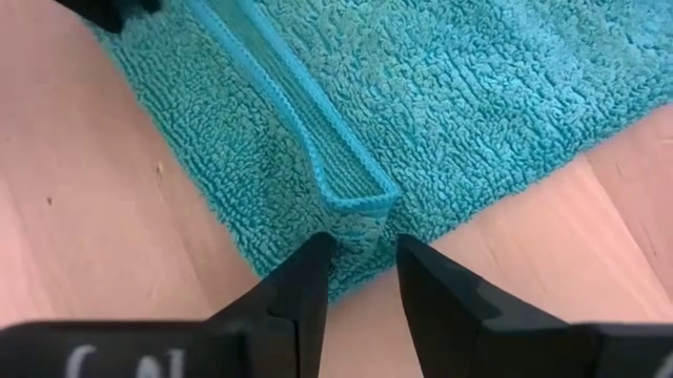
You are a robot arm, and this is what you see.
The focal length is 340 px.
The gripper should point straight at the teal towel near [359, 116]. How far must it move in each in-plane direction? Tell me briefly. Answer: Move the gripper 0.3 cm left and 3.7 cm up.
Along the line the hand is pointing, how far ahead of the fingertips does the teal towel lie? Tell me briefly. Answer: Approximately 2.9 cm.
